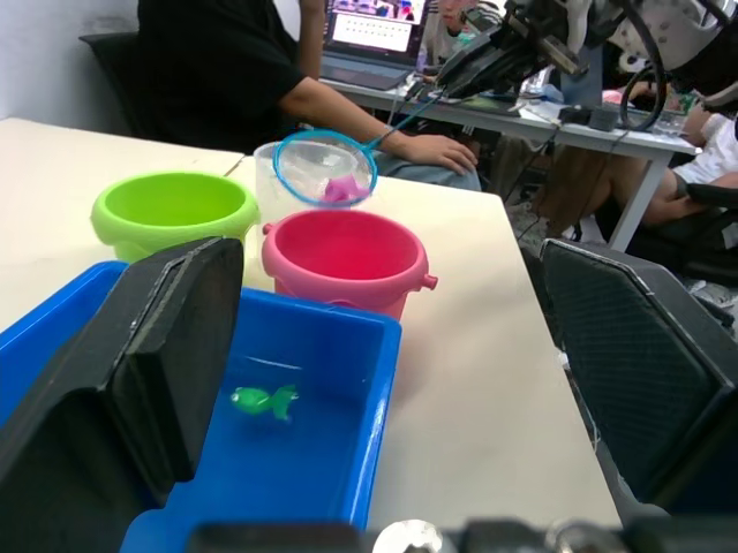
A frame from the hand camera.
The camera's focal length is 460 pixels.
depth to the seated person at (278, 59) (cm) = 85.6
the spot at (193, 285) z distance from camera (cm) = 6.8
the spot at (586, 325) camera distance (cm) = 8.1
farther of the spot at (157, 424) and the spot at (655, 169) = spot at (655, 169)
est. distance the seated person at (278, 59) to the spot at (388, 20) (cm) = 60.7
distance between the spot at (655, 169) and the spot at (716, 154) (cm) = 28.7
